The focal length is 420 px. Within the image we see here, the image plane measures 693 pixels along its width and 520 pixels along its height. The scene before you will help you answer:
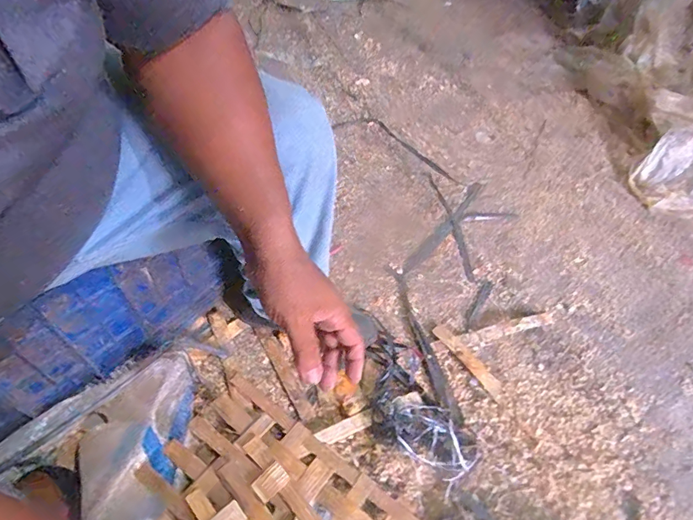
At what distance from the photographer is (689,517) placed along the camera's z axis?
2.354ft

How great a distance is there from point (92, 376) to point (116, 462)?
0.146 meters

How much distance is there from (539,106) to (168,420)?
1.405 meters

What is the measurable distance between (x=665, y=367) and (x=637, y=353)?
0.055 m

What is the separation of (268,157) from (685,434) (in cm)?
93.9

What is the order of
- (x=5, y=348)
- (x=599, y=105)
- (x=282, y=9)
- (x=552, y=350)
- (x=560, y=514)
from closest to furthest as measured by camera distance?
(x=5, y=348), (x=560, y=514), (x=552, y=350), (x=599, y=105), (x=282, y=9)

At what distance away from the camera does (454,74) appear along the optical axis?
147.6 cm

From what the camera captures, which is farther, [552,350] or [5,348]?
[552,350]

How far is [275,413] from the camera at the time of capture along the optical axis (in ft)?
2.459

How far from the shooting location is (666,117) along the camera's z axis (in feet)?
4.163

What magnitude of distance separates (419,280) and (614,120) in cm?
86.3

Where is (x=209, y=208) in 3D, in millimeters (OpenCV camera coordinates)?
(-156, -59, 485)

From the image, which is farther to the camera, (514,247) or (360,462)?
(514,247)

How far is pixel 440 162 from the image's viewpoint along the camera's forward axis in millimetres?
1209

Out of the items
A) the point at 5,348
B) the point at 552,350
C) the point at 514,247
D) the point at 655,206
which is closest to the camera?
the point at 5,348

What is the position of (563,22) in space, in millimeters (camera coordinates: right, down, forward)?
(855, -935, 1675)

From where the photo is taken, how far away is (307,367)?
0.377 metres

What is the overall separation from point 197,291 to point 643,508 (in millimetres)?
863

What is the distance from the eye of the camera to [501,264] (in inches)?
40.42

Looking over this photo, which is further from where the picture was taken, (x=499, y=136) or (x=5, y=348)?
(x=499, y=136)

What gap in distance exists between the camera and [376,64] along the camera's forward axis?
1.490m

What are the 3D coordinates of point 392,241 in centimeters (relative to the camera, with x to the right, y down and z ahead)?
(11.2, -4.6, 104.5)

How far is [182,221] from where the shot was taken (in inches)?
19.00
